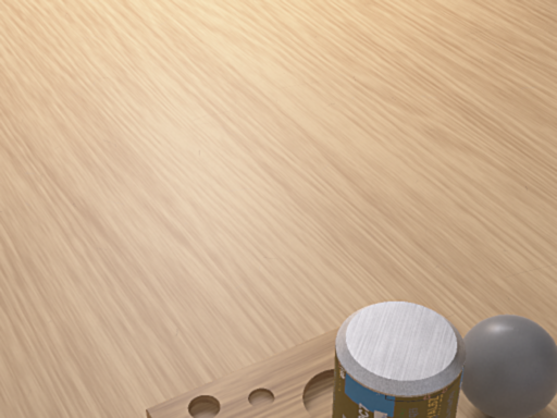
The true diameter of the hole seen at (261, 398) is 1.5 centimetres.
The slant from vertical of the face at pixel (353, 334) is 90°.
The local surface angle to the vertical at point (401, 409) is 0°.
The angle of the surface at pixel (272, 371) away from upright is 90°.
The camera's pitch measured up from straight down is 53°.
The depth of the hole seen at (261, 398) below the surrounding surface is 0.3 centimetres.
